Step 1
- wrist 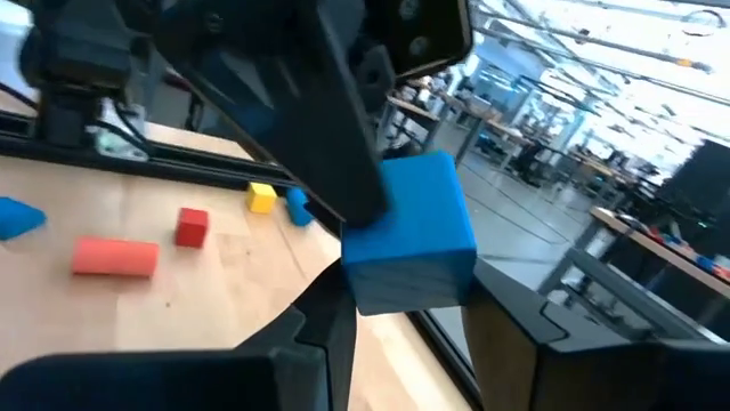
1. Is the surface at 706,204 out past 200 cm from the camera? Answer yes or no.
yes
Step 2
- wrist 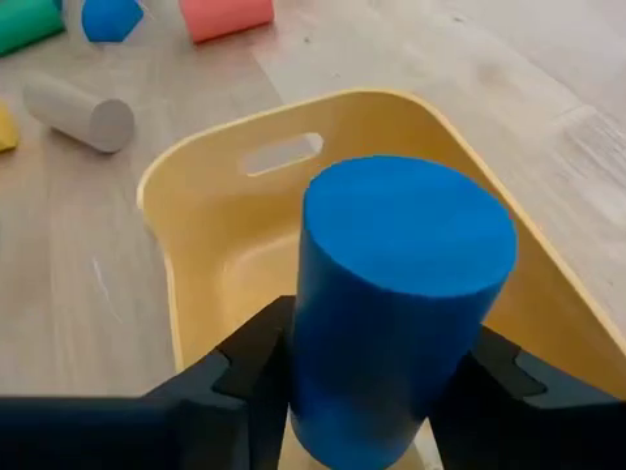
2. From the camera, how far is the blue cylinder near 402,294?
5 cm
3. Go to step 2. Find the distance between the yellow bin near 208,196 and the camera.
16 cm
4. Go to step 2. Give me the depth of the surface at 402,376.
7 cm
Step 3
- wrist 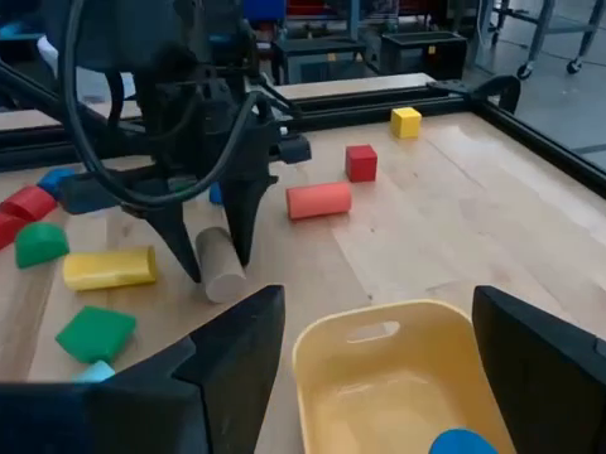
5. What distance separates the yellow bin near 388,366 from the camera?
25 cm
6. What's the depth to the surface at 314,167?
48 cm
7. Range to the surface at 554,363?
7 cm
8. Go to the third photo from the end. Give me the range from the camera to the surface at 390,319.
44 cm
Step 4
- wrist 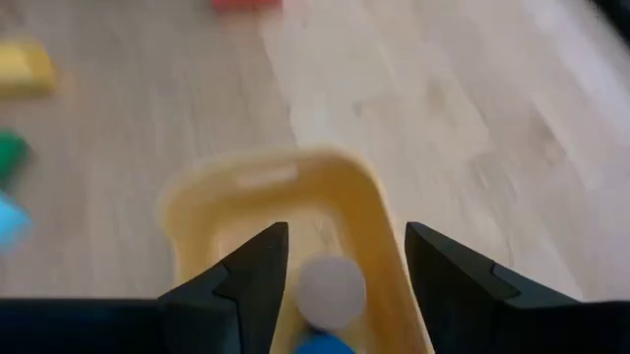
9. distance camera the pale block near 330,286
13 cm
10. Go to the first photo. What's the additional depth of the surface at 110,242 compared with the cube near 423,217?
23 cm
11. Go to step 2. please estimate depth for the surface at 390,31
28 cm
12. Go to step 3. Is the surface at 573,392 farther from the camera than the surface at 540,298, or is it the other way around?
the surface at 540,298
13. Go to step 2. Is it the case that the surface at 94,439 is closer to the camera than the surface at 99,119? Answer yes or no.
yes
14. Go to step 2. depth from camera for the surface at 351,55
27 cm
